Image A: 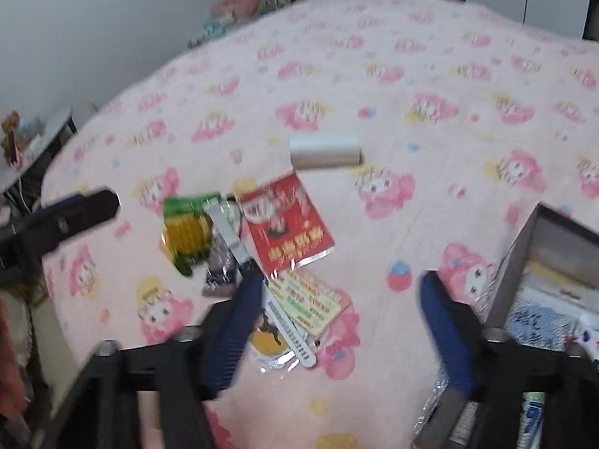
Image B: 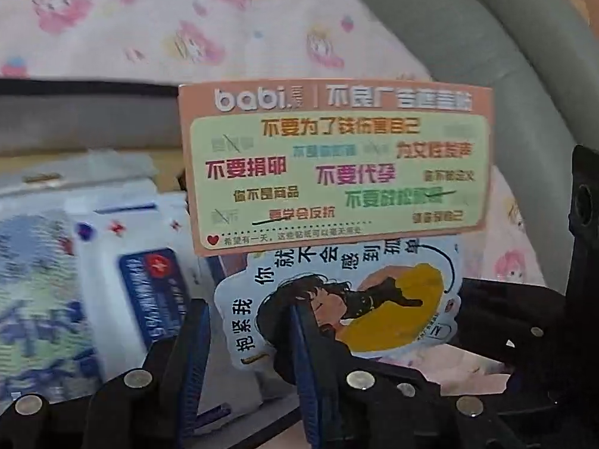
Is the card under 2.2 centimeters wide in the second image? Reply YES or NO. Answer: NO.
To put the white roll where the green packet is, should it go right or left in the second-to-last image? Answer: Left.
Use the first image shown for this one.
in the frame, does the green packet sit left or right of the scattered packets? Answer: Left.
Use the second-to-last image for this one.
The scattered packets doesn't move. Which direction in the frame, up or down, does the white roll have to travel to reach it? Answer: Down.
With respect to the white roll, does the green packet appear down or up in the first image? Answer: Down.
